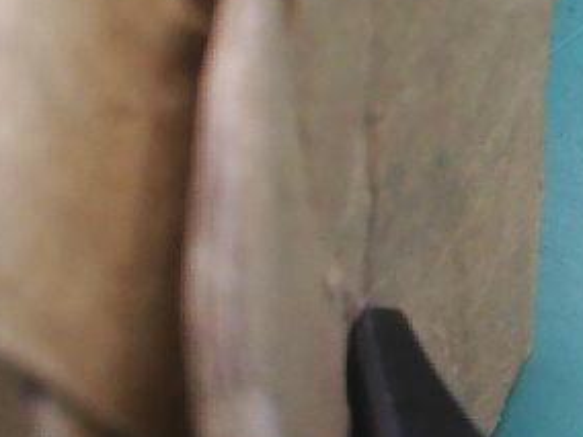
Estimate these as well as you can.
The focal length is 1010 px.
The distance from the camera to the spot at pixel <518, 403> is 21.7cm.
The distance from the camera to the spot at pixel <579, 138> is 23.0cm.
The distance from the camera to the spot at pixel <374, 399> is 9.8cm.
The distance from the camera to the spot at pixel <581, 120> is 23.1cm.
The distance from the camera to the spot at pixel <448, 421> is 9.4cm.
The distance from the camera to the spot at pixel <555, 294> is 22.0cm.
